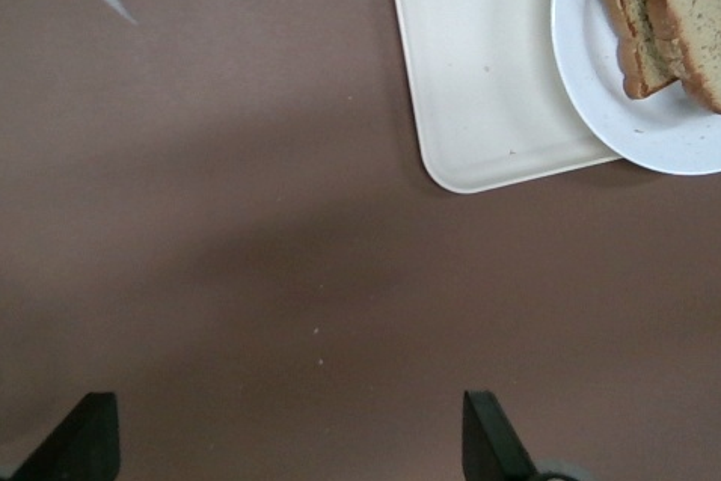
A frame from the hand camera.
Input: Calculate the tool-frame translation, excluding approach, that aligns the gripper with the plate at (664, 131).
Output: Right 24.7 cm; up 7.6 cm
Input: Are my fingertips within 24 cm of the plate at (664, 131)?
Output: Nope
